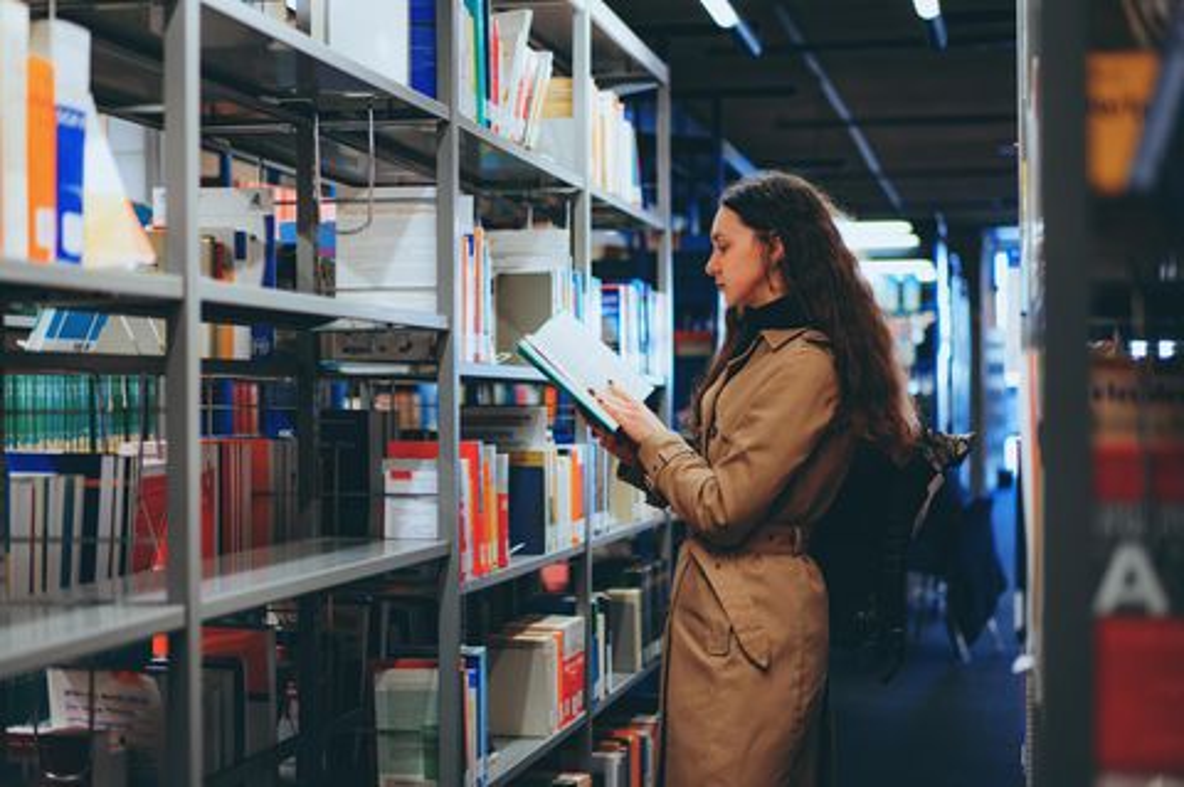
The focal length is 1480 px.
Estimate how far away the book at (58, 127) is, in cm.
198.5
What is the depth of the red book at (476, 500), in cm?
344.1
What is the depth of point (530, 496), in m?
3.879
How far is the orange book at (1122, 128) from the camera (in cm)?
139.0
